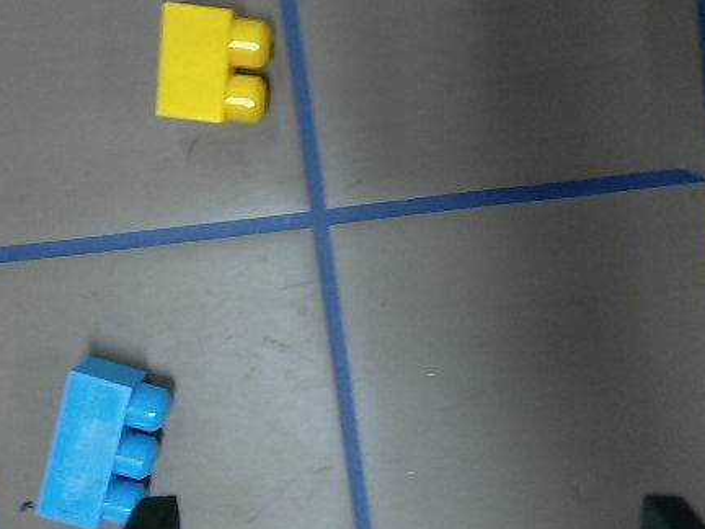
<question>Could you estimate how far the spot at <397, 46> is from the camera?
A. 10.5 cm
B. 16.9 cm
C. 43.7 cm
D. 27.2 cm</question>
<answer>C. 43.7 cm</answer>
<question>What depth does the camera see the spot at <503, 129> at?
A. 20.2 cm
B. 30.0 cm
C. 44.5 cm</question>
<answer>C. 44.5 cm</answer>
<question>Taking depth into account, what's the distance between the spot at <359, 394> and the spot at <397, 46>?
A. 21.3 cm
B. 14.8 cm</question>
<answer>A. 21.3 cm</answer>
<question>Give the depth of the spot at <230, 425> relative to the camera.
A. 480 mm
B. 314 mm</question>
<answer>A. 480 mm</answer>
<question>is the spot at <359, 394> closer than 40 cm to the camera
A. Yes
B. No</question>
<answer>B. No</answer>
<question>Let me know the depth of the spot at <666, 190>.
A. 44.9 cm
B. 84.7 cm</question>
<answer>A. 44.9 cm</answer>
